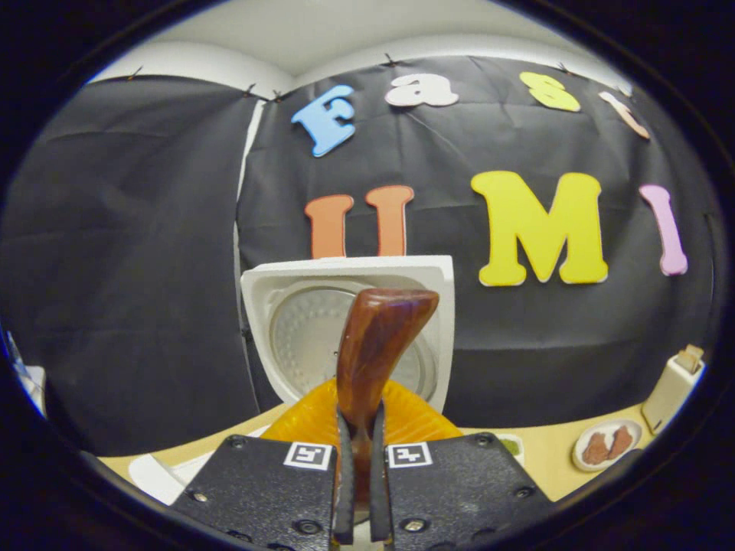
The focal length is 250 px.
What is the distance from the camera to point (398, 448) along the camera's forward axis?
6.5 cm

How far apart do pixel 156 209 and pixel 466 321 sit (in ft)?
3.02

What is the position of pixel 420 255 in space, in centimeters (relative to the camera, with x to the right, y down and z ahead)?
(12.9, -5.6, 58.6)

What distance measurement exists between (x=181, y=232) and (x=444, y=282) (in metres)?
0.74

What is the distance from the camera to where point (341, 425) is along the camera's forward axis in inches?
3.43

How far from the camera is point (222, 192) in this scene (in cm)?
68.9

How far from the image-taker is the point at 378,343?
0.08 m

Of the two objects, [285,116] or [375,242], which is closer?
[375,242]

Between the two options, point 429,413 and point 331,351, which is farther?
point 331,351

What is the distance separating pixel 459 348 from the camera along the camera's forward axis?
21.21 inches

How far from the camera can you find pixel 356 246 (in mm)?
645

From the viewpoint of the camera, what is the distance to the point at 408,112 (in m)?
0.59

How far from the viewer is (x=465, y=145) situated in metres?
0.54

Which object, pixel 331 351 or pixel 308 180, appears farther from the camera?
pixel 308 180

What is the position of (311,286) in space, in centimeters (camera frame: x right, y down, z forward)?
(-5.1, 1.1, 22.1)

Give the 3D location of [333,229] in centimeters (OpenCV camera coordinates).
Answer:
(-9.3, -14.5, 66.8)

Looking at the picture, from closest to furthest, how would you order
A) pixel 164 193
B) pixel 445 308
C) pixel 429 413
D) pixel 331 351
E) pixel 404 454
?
pixel 404 454
pixel 429 413
pixel 445 308
pixel 331 351
pixel 164 193

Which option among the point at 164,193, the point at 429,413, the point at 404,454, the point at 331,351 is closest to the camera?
the point at 404,454

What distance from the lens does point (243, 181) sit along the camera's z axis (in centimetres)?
79.3

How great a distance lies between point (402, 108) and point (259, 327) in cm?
78.5

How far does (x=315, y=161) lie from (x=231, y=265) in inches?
18.43

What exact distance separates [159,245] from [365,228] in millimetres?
598

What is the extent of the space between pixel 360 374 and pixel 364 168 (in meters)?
0.68
